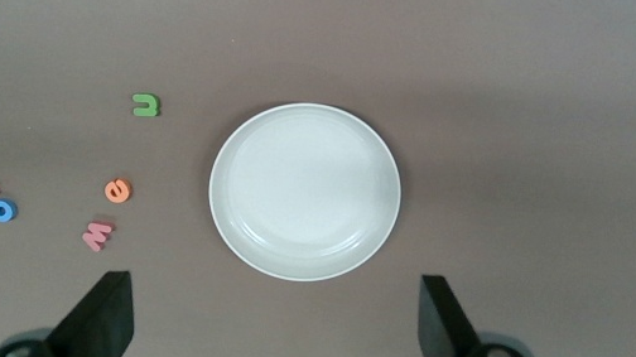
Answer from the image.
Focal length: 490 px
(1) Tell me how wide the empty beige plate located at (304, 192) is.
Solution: Roughly 20.1 centimeters
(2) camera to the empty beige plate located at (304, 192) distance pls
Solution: Roughly 52.5 centimeters
